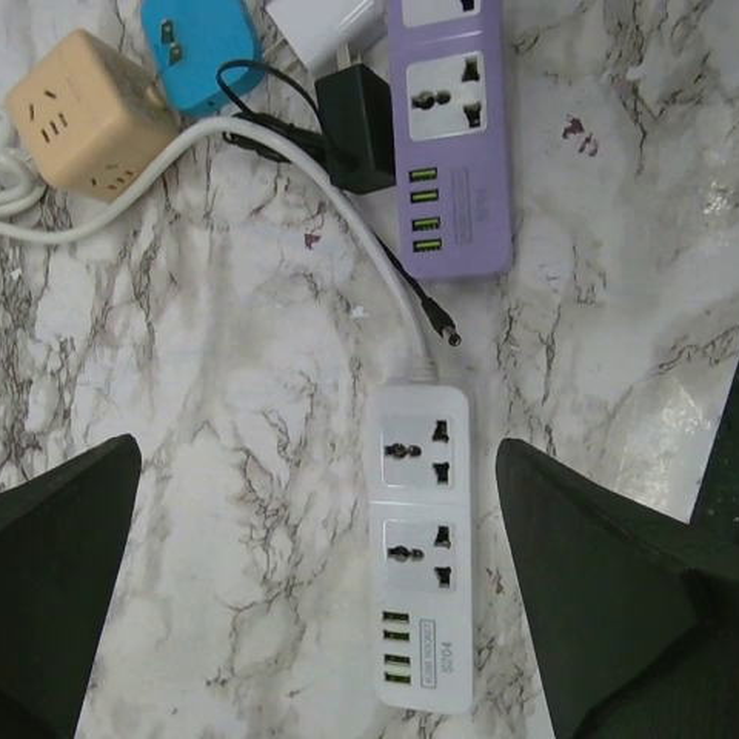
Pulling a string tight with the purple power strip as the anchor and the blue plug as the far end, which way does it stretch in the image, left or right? left
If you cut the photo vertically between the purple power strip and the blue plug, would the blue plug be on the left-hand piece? yes
